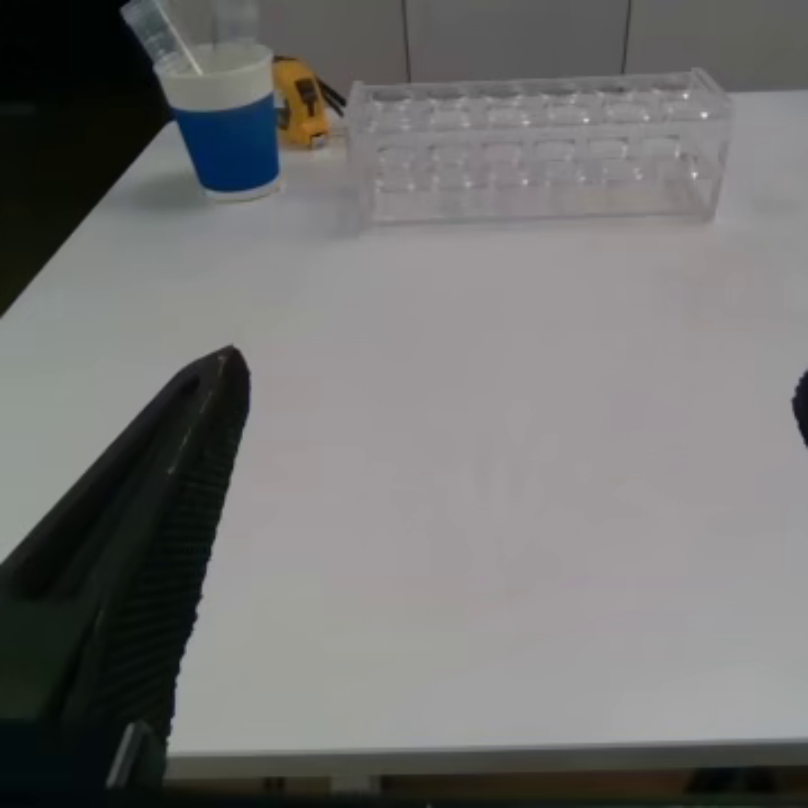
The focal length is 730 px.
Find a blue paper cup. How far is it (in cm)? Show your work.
Pixel: (221, 99)
Endpoints: (212, 49), (223, 201)
Size in pixels = √((223 − 212)² + (201 − 49)²) = 152 px
Actual size ≈ 9.9 cm
Depth = focal length × actual size / size in pixels = 730 × 9.9 / 152 = 47.5 cm
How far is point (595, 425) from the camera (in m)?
0.331
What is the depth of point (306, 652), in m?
0.249
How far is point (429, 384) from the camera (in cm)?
35.7
